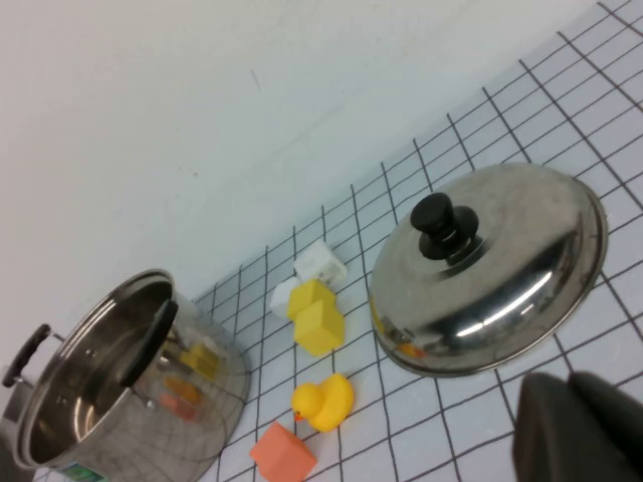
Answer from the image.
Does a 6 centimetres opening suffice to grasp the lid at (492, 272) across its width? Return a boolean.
False
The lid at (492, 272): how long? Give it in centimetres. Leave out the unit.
21.5
